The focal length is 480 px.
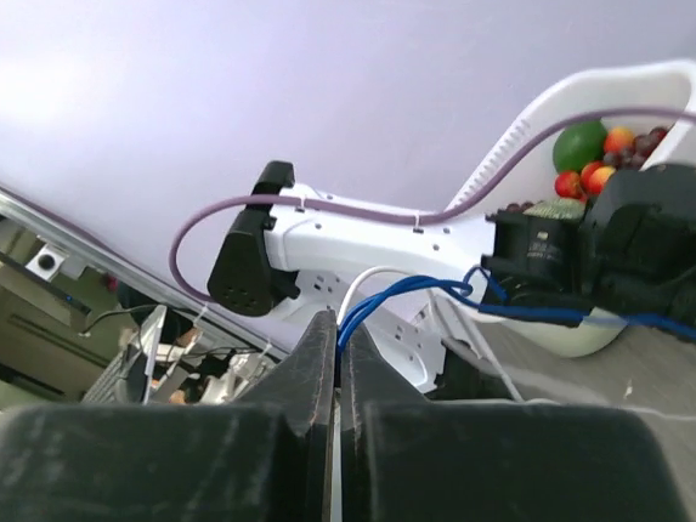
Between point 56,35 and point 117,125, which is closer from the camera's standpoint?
point 56,35

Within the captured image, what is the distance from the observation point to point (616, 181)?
300mm

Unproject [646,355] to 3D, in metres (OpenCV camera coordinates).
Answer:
(0.314, 0.099, 0.494)

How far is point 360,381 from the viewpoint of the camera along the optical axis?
0.089 m

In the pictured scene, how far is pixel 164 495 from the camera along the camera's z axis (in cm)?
3.0

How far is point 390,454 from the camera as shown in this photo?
0.107 ft

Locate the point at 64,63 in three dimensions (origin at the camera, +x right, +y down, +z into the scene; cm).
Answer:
(-37.2, -25.9, 62.1)

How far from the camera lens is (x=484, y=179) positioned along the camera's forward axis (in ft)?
2.286

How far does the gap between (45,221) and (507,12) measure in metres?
0.726

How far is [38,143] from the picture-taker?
2.190 feet

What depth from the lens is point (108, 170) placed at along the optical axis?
70.0cm

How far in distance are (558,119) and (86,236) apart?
72.5 centimetres

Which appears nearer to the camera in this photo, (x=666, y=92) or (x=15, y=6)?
(x=666, y=92)

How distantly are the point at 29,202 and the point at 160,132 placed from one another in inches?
9.13

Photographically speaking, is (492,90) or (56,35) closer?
(56,35)

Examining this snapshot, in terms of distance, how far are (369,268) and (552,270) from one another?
132 mm

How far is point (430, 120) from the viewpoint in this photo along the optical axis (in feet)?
2.420

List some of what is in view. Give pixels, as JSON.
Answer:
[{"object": "blue cable", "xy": [413, 287]}]
